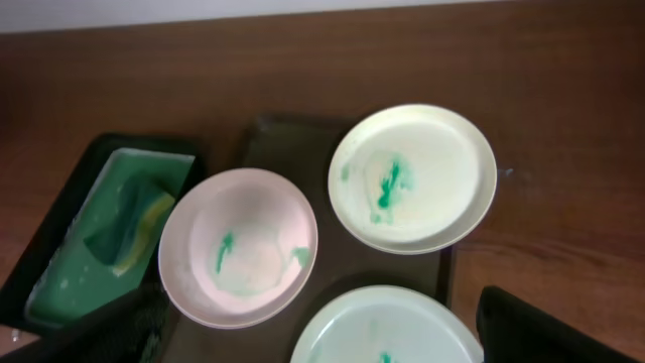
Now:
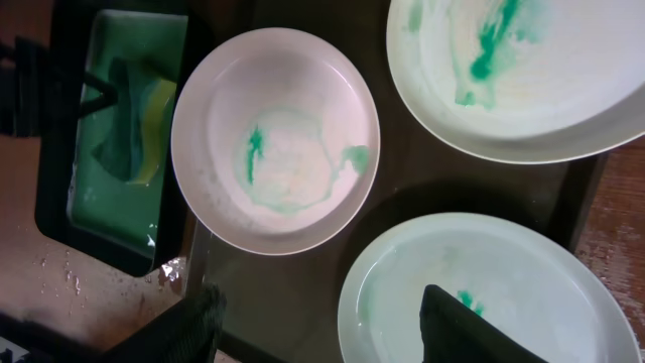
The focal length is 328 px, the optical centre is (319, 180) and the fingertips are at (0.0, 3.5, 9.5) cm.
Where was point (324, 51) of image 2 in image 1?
[286, 185]
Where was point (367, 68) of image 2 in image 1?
[314, 198]
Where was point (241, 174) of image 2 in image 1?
[211, 266]
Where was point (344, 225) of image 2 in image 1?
[291, 301]
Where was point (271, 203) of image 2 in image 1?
[232, 289]
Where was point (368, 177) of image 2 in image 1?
[308, 268]
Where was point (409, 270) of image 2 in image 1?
[345, 341]
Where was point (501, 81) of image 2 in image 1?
[395, 209]
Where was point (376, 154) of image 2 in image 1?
[314, 252]
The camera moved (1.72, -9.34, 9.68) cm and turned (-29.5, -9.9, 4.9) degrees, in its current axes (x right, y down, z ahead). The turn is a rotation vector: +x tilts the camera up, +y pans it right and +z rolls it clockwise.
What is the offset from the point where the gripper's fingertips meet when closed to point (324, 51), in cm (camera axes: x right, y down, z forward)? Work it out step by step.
Match in image 1: (286, 185)
Lens distortion: small
Corrected for the turn = (286, 185) rotated by (29.5, 9.9, -4.9) degrees = (336, 2)
Disparity in y = 2 - 51 = -49 px
Pixels from centre = 2 - 180 = -178 px
Depth = (focal length * move down - pixels from centre * move ahead) / disparity = (328 * (-9.34) - (-178) * 9.68) / (-49) = (-3063.52 - (-1723.04)) / (-49) = -1340.48 / (-49) = 27.4 cm
Right of the camera = (x - centre x) * depth / focal length = (324 - 319) * 27.4 / 328 = 0.4 cm
Down from the camera = (y - centre y) * depth / focal length = (51 - 180) * 27.4 / 328 = -10.8 cm
Offset = (right, down, depth) - fingertips = (0.4, -10.8, 27.4) - (0.0, 3.5, 9.5) = (0.4, -14.3, 17.9) cm
Would closing now pinch that exact spot? no
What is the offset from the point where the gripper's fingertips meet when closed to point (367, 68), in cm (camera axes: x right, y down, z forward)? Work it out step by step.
Match in image 1: (314, 198)
Lens distortion: small
Corrected for the turn = (314, 198) rotated by (29.5, 9.9, -4.9) degrees = (369, 14)
Disparity in y = 14 - 68 = -54 px
Pixels from centre = 14 - 180 = -166 px
Depth = (focal length * move down - pixels from centre * move ahead) / disparity = (328 * (-9.34) - (-166) * 9.68) / (-54) = (-3063.52 - (-1606.88)) / (-54) = -1456.64 / (-54) = 27.0 cm
Right of the camera = (x - centre x) * depth / focal length = (367 - 319) * 27.0 / 328 = 4.0 cm
Down from the camera = (y - centre y) * depth / focal length = (68 - 180) * 27.0 / 328 = -9.2 cm
Offset = (right, down, depth) - fingertips = (4.0, -9.2, 27.0) - (0.0, 3.5, 9.5) = (4.0, -12.7, 17.5) cm
Would closing now pinch that exact spot? no
